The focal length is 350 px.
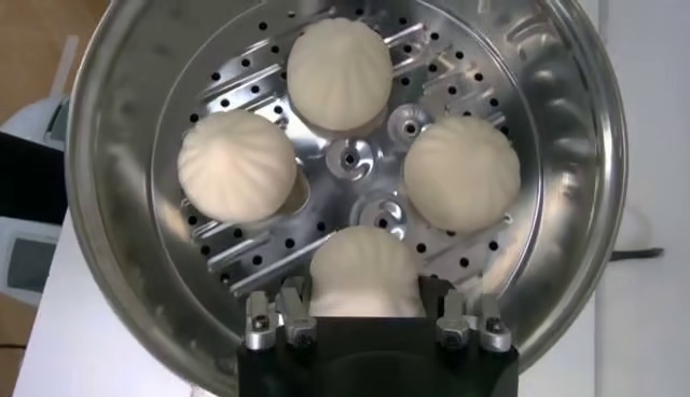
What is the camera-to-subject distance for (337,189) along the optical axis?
255 millimetres

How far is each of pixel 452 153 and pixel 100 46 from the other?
21.0cm

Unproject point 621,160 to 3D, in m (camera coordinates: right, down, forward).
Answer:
(0.143, -0.021, 0.184)

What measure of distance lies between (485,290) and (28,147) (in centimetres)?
89.6

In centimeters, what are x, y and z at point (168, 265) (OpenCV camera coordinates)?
(-11.6, 4.2, 22.5)

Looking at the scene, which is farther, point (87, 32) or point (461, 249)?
point (87, 32)

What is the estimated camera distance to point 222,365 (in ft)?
0.591

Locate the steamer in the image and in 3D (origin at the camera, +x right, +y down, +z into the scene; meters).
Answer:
(119, 119), at (-0.140, -0.049, 0.213)

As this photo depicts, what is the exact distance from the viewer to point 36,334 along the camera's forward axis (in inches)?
14.41

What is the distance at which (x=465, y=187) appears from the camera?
21.5cm

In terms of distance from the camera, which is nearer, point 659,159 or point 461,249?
point 461,249

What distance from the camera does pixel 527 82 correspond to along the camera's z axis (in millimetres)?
244

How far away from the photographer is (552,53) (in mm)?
212

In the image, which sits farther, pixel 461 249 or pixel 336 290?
pixel 461 249

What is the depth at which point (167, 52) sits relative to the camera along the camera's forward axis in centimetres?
24.0

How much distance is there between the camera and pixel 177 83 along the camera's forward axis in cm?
25.7

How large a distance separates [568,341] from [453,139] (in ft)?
1.003

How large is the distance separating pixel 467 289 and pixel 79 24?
5.320ft
